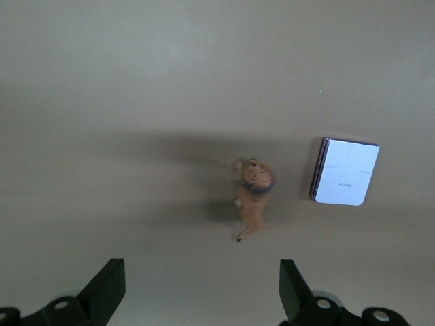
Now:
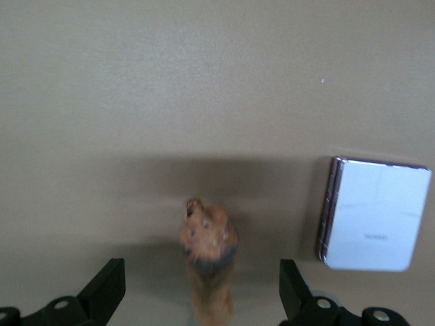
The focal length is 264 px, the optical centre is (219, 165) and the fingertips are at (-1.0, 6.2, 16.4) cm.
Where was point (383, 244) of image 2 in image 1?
[349, 189]
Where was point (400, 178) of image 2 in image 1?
[361, 150]
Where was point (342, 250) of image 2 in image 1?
[325, 192]
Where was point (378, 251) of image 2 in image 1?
[346, 193]
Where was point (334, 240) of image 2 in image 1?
[321, 186]
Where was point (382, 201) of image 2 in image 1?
[350, 164]
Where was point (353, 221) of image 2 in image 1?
[332, 175]
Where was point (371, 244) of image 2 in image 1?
[342, 189]
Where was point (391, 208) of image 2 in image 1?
[355, 168]
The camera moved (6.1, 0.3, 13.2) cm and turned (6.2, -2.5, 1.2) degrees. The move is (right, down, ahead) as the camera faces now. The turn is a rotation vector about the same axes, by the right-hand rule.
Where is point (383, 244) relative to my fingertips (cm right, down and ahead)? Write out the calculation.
In image 1: (349, 189)
Lens distortion: small
Without the rotation = (349, 189) rotated by (-6.2, 2.5, -1.2) degrees = (367, 216)
Shift in y = 216 - 244 = -28 px
Pixels from centre = 216 - 165 = 51 px
Depth = (focal length * move down - pixels from centre * move ahead) / shift = (264 * 0.3 - 51 * 13.2) / (-28) = (79.2 - 673.2) / (-28) = -594 / (-28) = 21.2 cm
Right of the camera = (x - centre x) * depth / focal length = (383 - 219) * 21.2 / 264 = 13.2 cm
Down from the camera = (y - centre y) * depth / focal length = (244 - 165) * 21.2 / 264 = 6.3 cm
Offset = (right, down, depth) - fingertips = (13.2, 6.3, 21.2) - (-1.0, 6.2, 16.4) = (14.2, 0.1, 4.8) cm
Would the fingertips close on that exact spot? no
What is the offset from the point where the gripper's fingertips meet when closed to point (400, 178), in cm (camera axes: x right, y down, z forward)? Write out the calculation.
In image 1: (361, 150)
Lens distortion: small
Without the rotation = (361, 150) rotated by (-6.2, 2.5, -1.2) degrees = (376, 175)
Shift in x = 376 - 400 = -24 px
Pixels from centre = 376 - 219 = 157 px
Depth = (focal length * move right - pixels from centre * move ahead) / shift = (264 * 6.1 - 157 * 13.2) / (-24) = (1610.4 - 2072.4) / (-24) = -462 / (-24) = 19.2 cm
Right of the camera = (x - centre x) * depth / focal length = (400 - 219) * 19.2 / 264 = 13.2 cm
Down from the camera = (y - centre y) * depth / focal length = (178 - 165) * 19.2 / 264 = 0.9 cm
Offset = (right, down, depth) - fingertips = (13.2, 0.9, 19.2) - (-1.0, 6.2, 16.4) = (14.2, -5.3, 2.8) cm
Would the fingertips close on that exact spot? no
